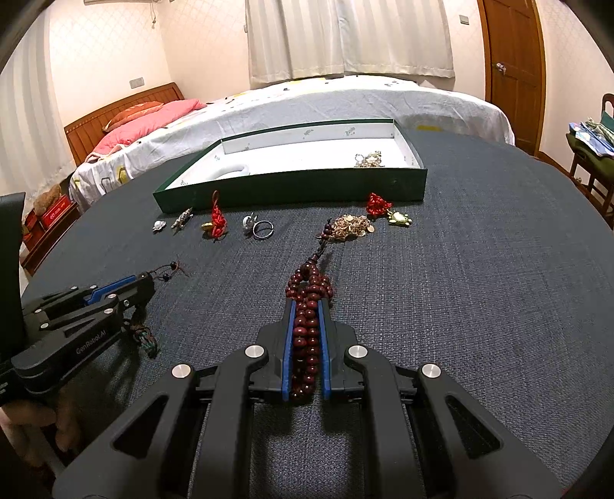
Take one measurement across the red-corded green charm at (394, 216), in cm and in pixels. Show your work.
True span: about 4.1 cm
Edges: (367, 201), (410, 225)
Span in pixels = sqrt((410 - 367)^2 + (225 - 201)^2) = 49 px
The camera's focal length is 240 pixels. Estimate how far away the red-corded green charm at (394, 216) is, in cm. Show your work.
Distance from the camera = focal length * true span / span in pixels = 240 * 4.1 / 49 = 20.1 cm
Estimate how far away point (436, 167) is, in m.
0.268
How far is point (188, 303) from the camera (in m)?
0.160
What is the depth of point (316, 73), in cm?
147.9
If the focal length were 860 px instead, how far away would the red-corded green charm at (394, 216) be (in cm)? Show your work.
Distance from the camera = focal length * true span / span in pixels = 860 * 4.1 / 49 = 72.0 cm
